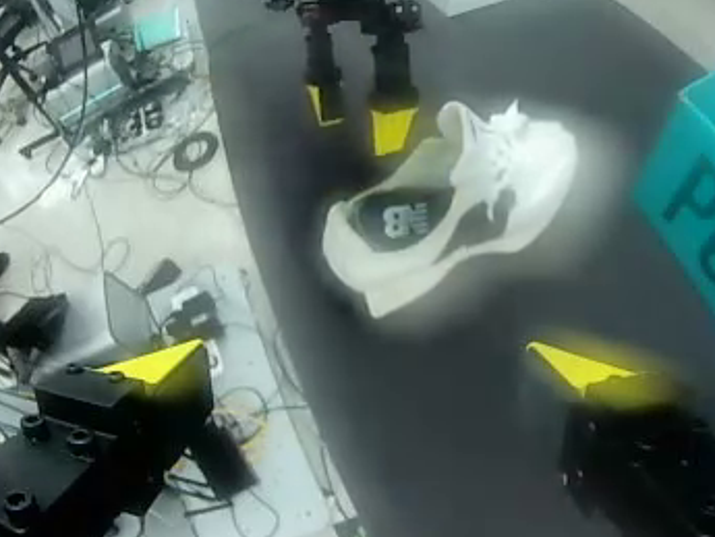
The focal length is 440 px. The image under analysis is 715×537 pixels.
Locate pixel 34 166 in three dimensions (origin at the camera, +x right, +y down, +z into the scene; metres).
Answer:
(-1.742, -0.454, 1.834)

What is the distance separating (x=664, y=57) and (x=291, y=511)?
119.1 cm

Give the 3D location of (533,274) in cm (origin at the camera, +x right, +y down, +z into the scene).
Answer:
(17.3, 1.0, 40.8)

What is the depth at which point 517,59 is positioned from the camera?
20.99 inches

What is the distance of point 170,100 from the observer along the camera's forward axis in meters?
1.806

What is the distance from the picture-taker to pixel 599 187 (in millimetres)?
431

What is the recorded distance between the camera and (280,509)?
94.6 cm

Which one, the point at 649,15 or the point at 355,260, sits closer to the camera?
the point at 355,260

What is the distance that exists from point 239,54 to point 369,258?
1.613 ft

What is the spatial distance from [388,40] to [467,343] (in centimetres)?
27.0

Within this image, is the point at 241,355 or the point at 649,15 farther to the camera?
the point at 649,15

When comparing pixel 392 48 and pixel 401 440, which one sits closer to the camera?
pixel 392 48

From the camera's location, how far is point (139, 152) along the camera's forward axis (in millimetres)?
1695

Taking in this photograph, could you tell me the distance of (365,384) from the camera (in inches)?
15.60

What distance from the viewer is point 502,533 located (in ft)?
1.037

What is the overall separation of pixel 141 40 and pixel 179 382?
7.959ft

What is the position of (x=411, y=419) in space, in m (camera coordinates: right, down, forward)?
(0.047, 0.137, 0.376)

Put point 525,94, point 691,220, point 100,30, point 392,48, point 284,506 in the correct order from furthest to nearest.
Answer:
point 100,30 > point 284,506 > point 525,94 > point 691,220 > point 392,48

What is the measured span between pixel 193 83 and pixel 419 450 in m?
1.960

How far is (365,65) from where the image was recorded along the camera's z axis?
1.883 feet

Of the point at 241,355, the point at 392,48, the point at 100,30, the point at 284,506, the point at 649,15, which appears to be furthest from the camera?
the point at 100,30

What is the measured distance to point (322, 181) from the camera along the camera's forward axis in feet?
1.641

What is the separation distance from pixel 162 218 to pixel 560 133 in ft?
4.763
